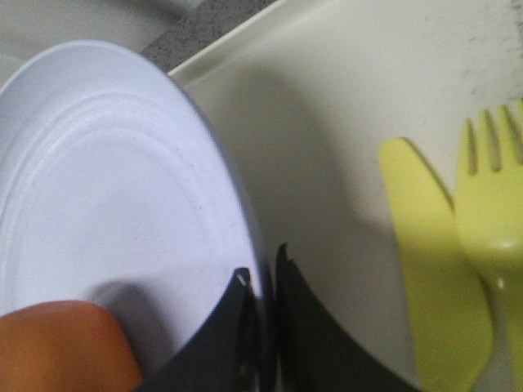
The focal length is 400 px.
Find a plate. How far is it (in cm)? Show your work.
Position in the image: (127, 216)
Edge pixels: (135, 54), (135, 350)
Apparent size = 350 - 54 = 296 px
Actual size ≈ 11.4 cm
Distance = focal length * actual size / apparent size = 400 * 11.4 / 296 = 15.4 cm
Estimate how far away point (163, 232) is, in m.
0.154
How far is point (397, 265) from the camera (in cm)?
13.4
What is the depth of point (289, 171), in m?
0.178
